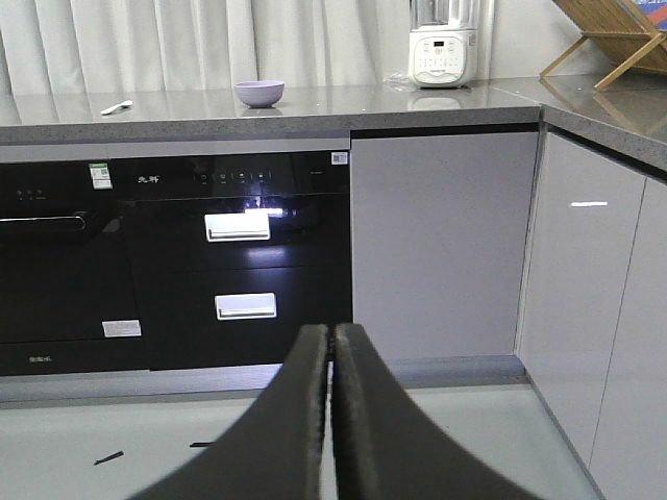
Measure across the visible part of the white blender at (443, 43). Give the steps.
Physical size ≈ 19.4 cm
Endpoints: (409, 42), (476, 44)
Apparent size = √((476 - 409)² + (44 - 42)²) = 67 px
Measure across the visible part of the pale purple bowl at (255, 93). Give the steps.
Physical size ≈ 11.4 cm
Endpoints: (237, 93), (281, 93)
Apparent size = 281 - 237 = 44 px
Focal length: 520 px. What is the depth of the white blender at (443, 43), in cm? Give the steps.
Depth = focal length × physical size / apparent size = 520 × 19.4 / 67 = 150.6 cm
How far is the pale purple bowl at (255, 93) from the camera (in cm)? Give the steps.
Depth = focal length × physical size / apparent size = 520 × 11.4 / 44 = 134.7 cm
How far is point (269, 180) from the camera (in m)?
1.298
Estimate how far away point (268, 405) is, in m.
0.083
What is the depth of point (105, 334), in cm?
145.6
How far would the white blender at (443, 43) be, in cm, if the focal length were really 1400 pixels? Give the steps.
Depth = focal length × physical size / apparent size = 1400 × 19.4 / 67 = 405.4 cm
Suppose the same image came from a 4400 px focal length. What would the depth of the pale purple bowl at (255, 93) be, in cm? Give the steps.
Depth = focal length × physical size / apparent size = 4400 × 11.4 / 44 = 1140.0 cm
